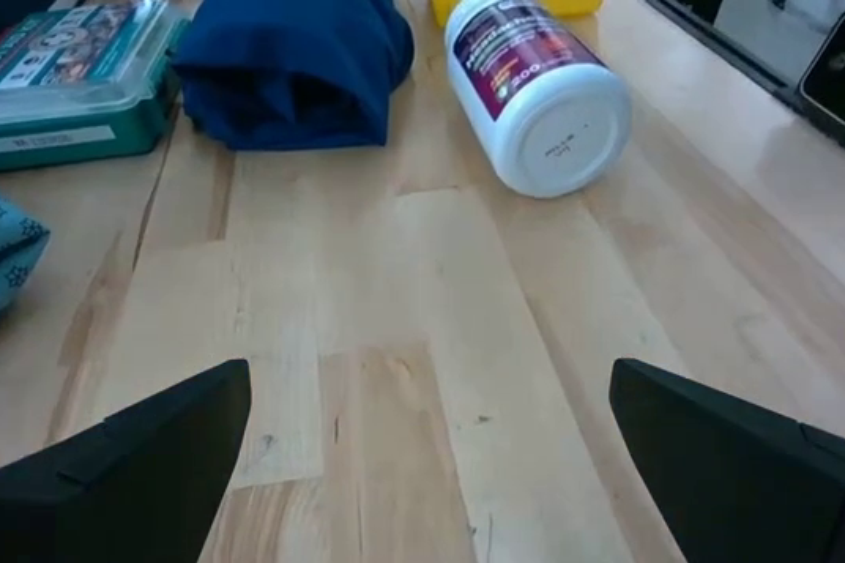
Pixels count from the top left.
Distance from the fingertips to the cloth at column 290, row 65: 22 cm.
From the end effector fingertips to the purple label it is 19 cm.
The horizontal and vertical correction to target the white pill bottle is 6 cm to the right and 6 cm up.
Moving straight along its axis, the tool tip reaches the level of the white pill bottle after 13 cm.
